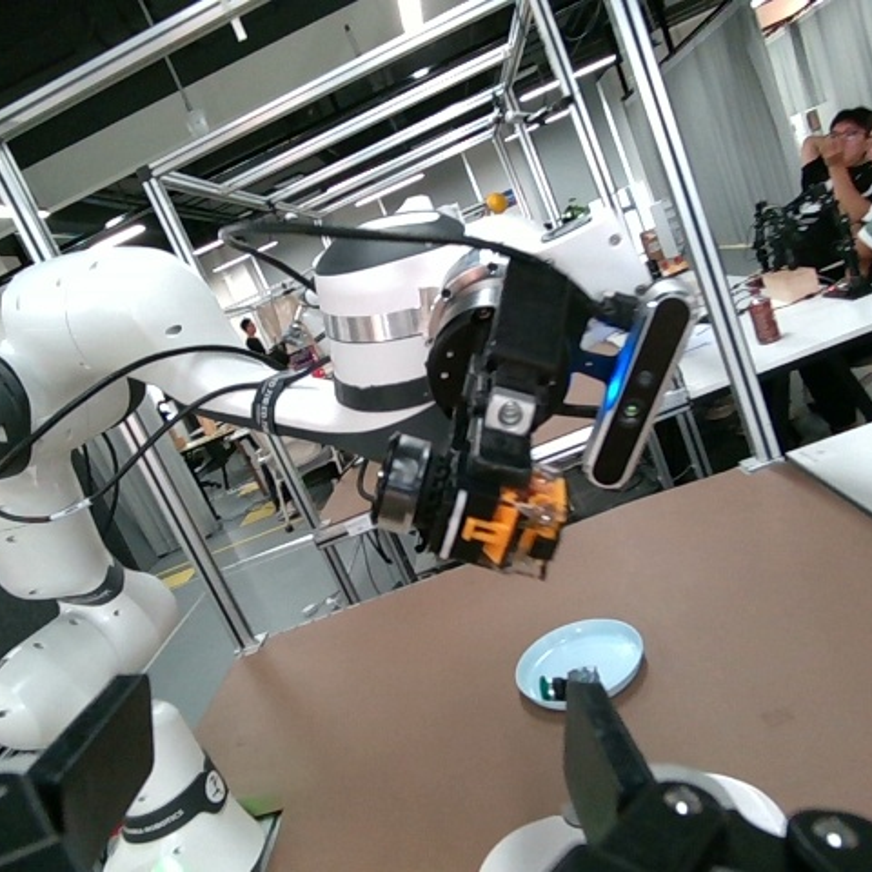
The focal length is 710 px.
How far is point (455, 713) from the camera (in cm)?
101.9
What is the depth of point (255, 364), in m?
0.561
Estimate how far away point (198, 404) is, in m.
0.551
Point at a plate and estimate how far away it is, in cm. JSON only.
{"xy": [602, 644], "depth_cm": 101.7}
